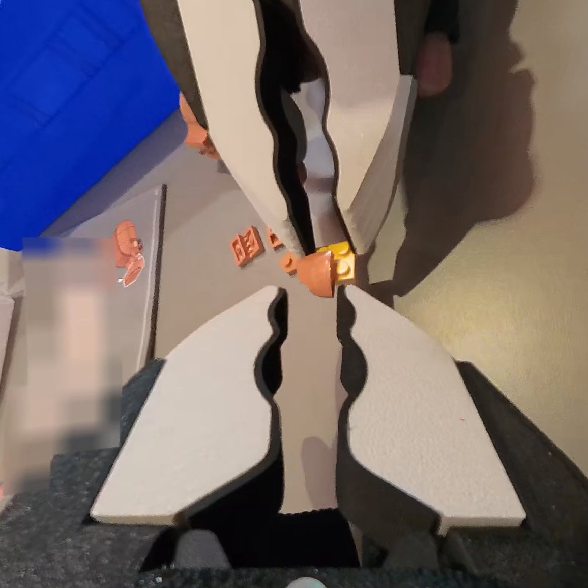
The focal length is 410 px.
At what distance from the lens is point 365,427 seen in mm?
75

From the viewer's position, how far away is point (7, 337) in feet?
1.103

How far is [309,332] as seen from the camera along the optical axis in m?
0.185

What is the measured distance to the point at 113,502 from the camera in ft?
0.207

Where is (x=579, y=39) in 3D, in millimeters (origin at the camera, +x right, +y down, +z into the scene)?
(110, -96, 160)

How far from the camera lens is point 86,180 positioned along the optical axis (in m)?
0.325

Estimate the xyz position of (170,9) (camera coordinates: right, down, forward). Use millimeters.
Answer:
(-38, -89, 139)

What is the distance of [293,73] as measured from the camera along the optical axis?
0.158m

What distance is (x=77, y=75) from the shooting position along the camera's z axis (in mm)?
257

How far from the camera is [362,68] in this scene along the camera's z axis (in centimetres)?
12.1

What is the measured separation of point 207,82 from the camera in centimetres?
14.2

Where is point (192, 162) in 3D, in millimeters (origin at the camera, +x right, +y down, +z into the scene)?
(-63, -82, 271)
